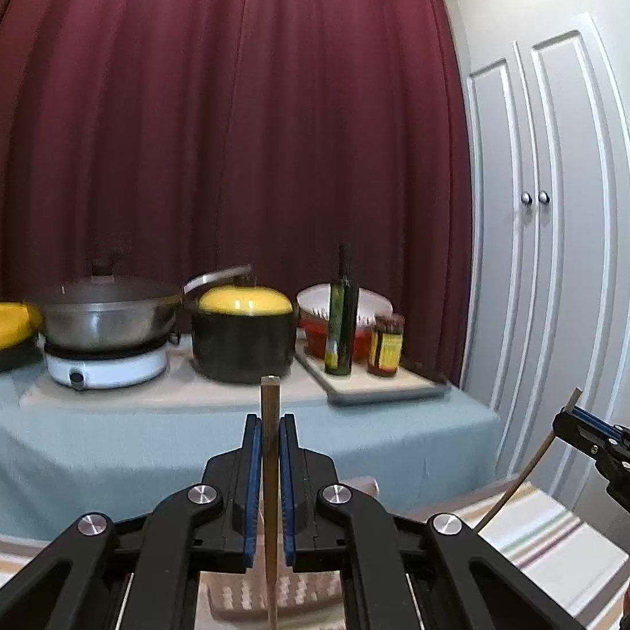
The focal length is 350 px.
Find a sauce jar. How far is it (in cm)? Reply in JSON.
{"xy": [387, 345], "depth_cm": 69.8}
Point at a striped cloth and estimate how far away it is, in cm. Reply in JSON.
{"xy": [529, 536], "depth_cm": 38.0}
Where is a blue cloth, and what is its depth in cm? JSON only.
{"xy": [179, 445], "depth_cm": 52.5}
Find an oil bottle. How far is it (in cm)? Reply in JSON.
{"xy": [343, 319], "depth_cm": 68.4}
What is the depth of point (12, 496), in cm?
43.8
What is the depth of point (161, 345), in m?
0.66
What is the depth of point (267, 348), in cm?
67.1
